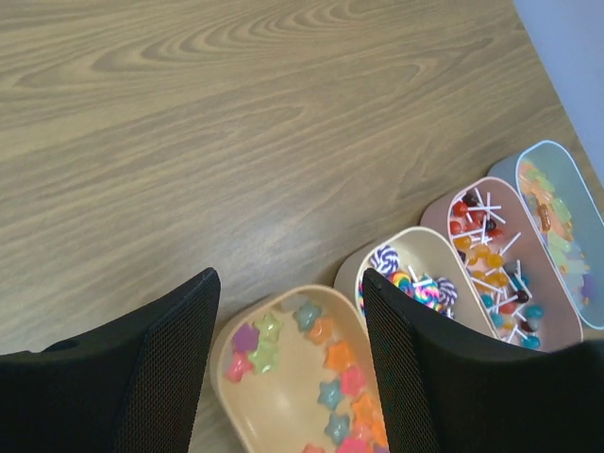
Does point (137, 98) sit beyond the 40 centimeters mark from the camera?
no
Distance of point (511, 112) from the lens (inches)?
approximately 16.7 inches
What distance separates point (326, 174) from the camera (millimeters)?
approximately 310 millimeters
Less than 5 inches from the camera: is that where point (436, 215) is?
no
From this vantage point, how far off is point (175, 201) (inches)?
approximately 10.1 inches
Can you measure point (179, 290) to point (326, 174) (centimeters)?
approximately 21.2 centimeters
